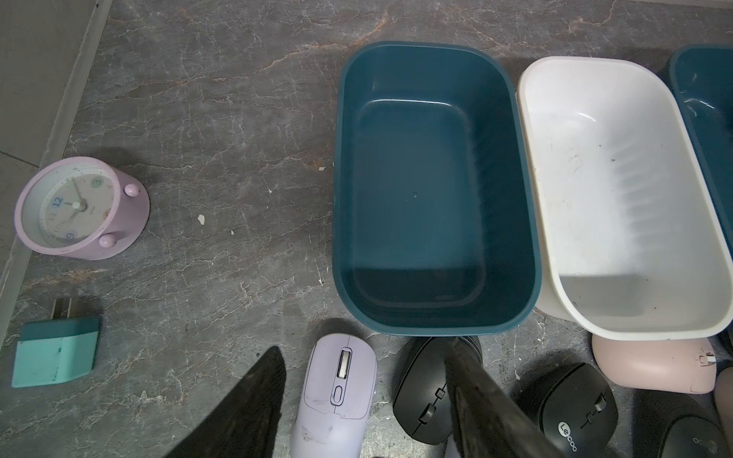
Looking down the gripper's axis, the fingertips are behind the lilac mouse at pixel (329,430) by 4.2 cm.
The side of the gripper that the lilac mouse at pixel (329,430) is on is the left.
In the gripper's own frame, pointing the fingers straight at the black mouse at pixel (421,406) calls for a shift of 4.5 cm right and 13.5 cm down.
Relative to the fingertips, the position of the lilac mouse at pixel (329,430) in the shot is lower.
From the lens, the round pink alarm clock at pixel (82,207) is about 22.9 cm away.
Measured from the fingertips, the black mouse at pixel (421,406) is 15.5 cm away.
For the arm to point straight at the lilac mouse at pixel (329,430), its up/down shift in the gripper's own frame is 13.0 cm down.
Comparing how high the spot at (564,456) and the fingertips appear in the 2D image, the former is lower.
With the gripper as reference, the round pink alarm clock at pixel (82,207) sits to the left.
